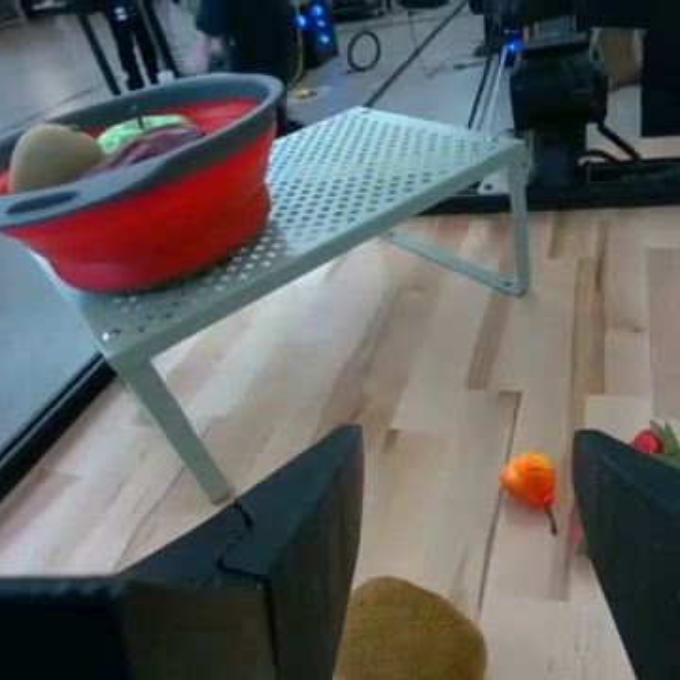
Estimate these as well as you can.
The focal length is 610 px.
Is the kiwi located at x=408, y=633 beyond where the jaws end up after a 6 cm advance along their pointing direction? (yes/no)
yes

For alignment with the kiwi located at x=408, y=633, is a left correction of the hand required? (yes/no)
yes

